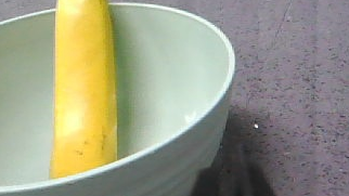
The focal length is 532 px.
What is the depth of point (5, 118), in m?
0.37
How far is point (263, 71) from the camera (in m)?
0.48
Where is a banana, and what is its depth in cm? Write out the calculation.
Location: (86, 74)
Endpoints: (54, 73), (116, 73)
Apparent span = 116 - 54 = 62 px
Actual span ≈ 4.0 cm
Distance = focal length · actual span / apparent span = 532 · 4.0 / 62 = 34.3 cm
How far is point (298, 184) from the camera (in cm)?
35.0
